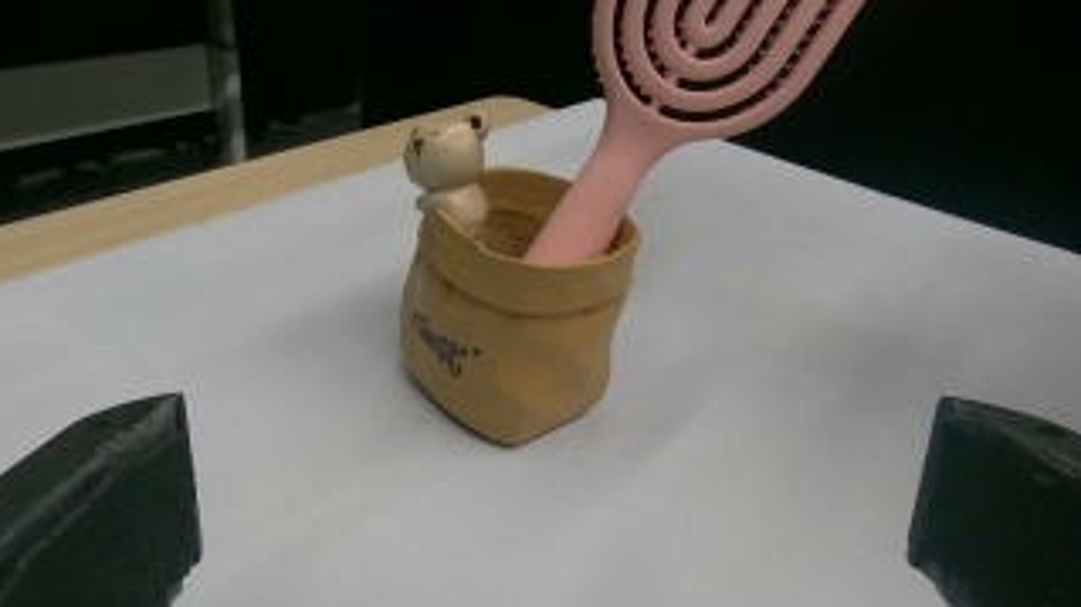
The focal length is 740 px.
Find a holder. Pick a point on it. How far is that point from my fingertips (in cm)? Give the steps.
Where the fingertips would meet: at (550, 421), depth ≈ 11.4 cm
Holder: at (516, 323), depth ≈ 24.0 cm
Forward = object depth - fingertip depth = 24.0 - 11.4 = 12.6 cm
Right of the fingertips ≈ 0.0 cm
Down from the fingertips ≈ -2.3 cm
Total distance = √(forward² + right² + down²) = √(12.6² + 0.0² + (-2.3)²) = 12.8 cm
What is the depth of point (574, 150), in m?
0.54
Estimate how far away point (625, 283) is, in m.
0.25
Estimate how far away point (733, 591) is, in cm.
23.3
